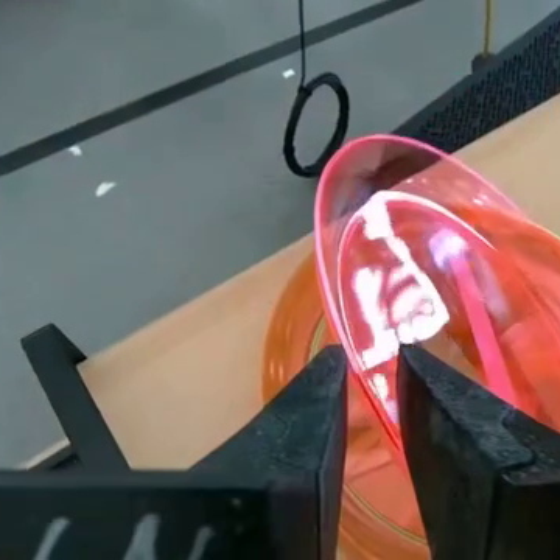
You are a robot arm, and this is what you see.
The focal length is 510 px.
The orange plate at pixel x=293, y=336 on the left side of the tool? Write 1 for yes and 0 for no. 1
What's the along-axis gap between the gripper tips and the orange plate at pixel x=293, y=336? Looks like 7.3cm.
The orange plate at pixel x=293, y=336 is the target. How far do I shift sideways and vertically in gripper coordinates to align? The gripper should go 2.4cm left and 2.6cm down.
